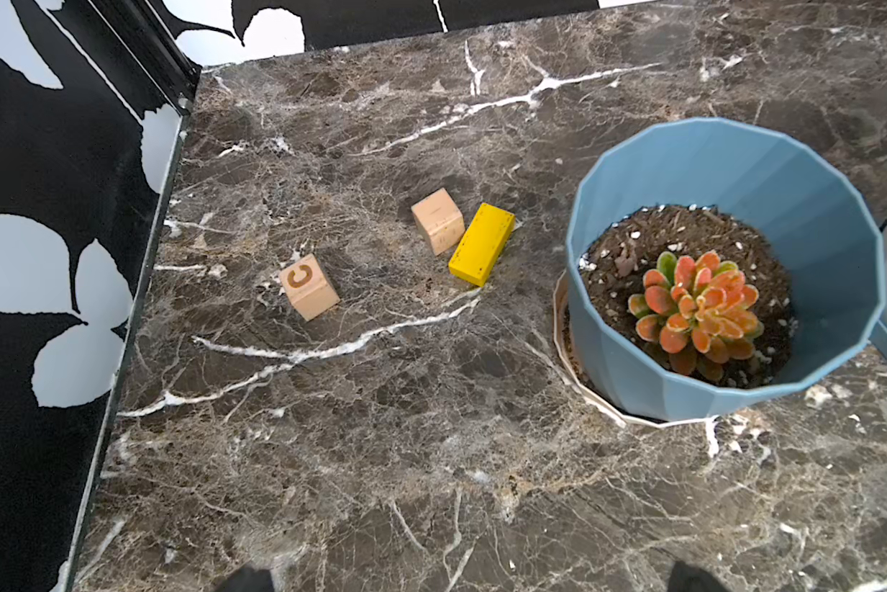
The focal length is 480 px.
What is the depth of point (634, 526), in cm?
29.2
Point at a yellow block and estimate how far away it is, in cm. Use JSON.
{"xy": [493, 222], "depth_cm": 37.2}
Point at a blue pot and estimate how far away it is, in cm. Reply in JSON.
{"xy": [728, 166], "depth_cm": 26.4}
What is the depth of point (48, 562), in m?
0.351
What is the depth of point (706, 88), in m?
0.421
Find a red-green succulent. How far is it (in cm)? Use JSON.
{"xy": [694, 303], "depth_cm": 24.1}
